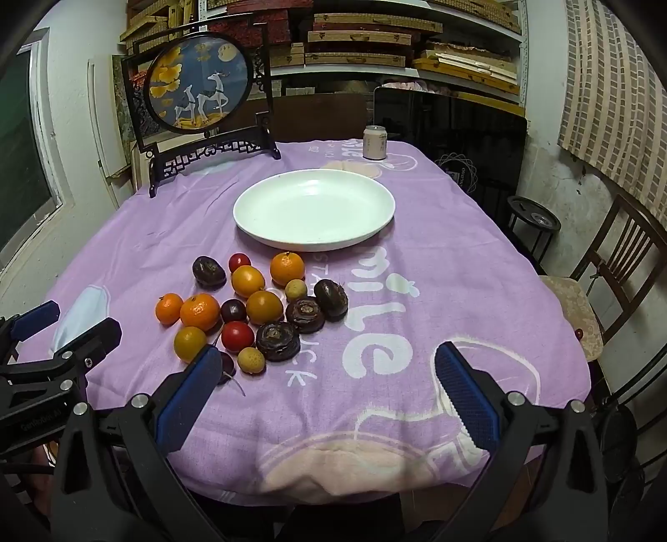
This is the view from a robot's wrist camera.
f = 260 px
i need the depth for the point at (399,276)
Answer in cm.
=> about 30.4 centimetres
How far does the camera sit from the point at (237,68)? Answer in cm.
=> about 49.8 centimetres
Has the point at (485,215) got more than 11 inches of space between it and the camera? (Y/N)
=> Y
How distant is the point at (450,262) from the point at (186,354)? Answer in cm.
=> about 33.1 centimetres
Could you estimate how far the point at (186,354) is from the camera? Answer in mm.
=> about 203 millimetres
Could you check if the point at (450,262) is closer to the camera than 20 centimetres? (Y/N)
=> N
